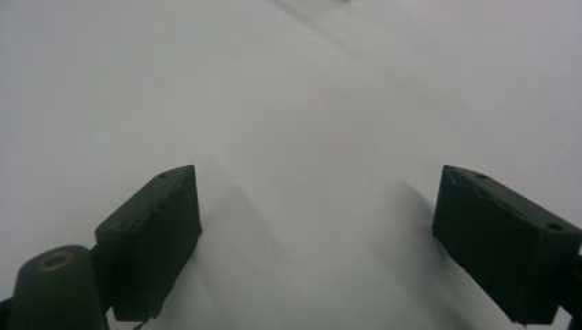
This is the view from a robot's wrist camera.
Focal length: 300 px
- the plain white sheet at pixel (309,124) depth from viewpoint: 12.2 cm
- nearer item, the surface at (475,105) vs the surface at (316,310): the surface at (316,310)
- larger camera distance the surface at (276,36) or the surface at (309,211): the surface at (276,36)
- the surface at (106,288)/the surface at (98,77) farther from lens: the surface at (98,77)
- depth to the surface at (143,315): 6.3 cm
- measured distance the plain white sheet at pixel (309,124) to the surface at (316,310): 6.8 cm
